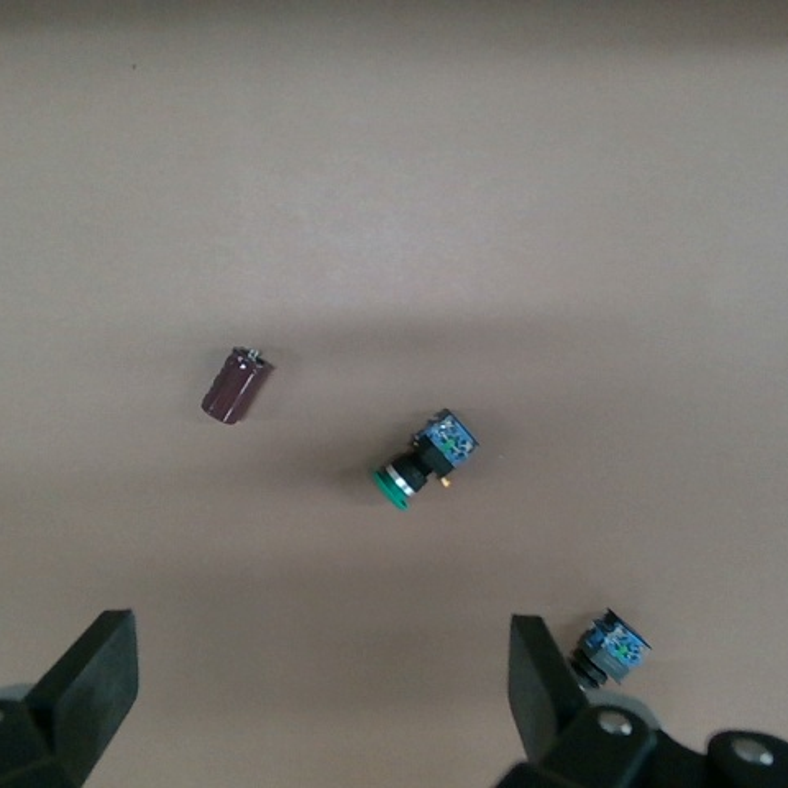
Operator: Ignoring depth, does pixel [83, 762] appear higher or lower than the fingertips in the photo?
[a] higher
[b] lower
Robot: [b] lower
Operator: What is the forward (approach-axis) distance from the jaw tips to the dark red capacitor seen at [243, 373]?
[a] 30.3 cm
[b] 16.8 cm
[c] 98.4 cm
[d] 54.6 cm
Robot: [a] 30.3 cm
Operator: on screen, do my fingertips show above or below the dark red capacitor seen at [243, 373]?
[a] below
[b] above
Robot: [a] below
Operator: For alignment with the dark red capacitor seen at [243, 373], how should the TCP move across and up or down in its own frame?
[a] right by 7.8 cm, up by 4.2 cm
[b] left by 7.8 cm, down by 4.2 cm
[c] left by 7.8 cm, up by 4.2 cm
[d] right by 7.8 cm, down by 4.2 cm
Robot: [c] left by 7.8 cm, up by 4.2 cm
